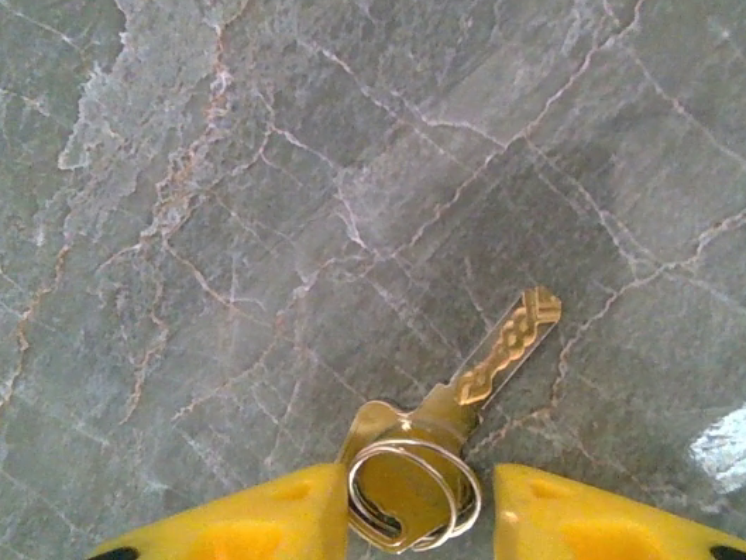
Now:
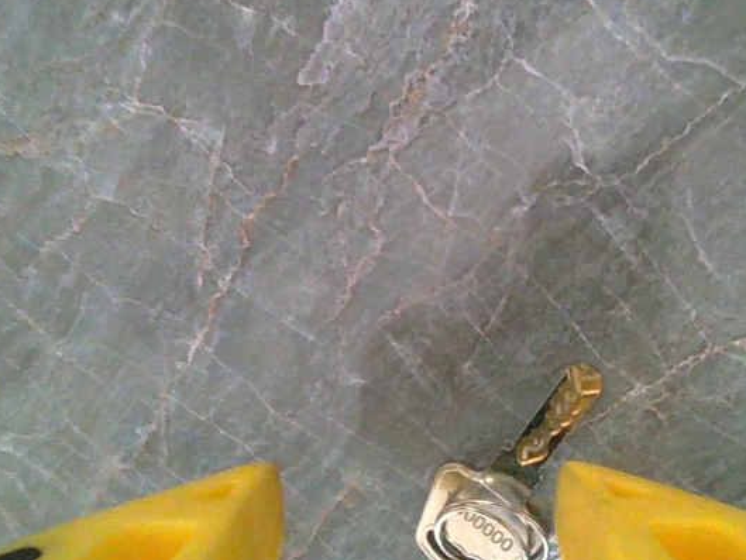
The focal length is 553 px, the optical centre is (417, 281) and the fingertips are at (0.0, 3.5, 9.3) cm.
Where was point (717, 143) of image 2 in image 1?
[487, 207]
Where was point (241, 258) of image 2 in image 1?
[21, 362]
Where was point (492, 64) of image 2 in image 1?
[255, 137]
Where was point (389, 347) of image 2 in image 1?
[188, 447]
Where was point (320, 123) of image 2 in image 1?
[87, 209]
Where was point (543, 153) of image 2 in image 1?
[317, 228]
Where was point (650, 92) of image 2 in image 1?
[416, 158]
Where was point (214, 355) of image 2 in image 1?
[4, 471]
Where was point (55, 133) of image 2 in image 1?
out of view
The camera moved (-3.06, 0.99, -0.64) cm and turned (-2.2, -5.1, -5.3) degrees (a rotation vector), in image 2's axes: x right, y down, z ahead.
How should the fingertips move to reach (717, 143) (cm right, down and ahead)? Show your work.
In image 1: (487, 207)
Lens distortion: small
Corrected for the turn = (487, 207) rotated by (2.2, 5.1, 5.3) degrees = (546, 193)
Parallax in x = 546 - 717 = -171 px
Pixels from centre = 546 - 417 = 129 px
Depth = (focal length * move right - pixels from centre * move ahead) / parallax = (553 * (-3.06) - 129 * (-0.64)) / (-171) = (-1692.18 - (-82.56)) / (-171) = -1609.62 / (-171) = 9.4 cm
Right of the camera = (x - centre x) * depth / focal length = (717 - 417) * 9.4 / 553 = 5.1 cm
Down from the camera = (y - centre y) * depth / focal length = (143 - 281) * 9.4 / 553 = -2.3 cm
From the fingertips = (right, down, depth) - fingertips = (5.1, -2.3, 9.4) - (0.0, 3.5, 9.3) = (5.1, -5.8, 0.1) cm
Between the fingers? no
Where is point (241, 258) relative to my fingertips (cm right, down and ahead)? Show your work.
In image 1: (21, 362)
Lens distortion: small
Corrected for the turn = (21, 362) rotated by (2.2, 5.1, 5.3) degrees = (88, 304)
Parallax in x = 88 - 241 = -153 px
Pixels from centre = 88 - 417 = -329 px
Depth = (focal length * move right - pixels from centre * move ahead) / parallax = (553 * (-3.06) - (-329) * (-0.64)) / (-153) = (-1692.18 - 210.56) / (-153) = -1902.74 / (-153) = 12.4 cm
Right of the camera = (x - centre x) * depth / focal length = (241 - 417) * 12.4 / 553 = -3.9 cm
Down from the camera = (y - centre y) * depth / focal length = (258 - 281) * 12.4 / 553 = -0.5 cm
From the fingertips = (right, down, depth) - fingertips = (-3.9, -0.5, 12.4) - (0.0, 3.5, 9.3) = (-3.9, -4.0, 3.1) cm
Between the fingers? no
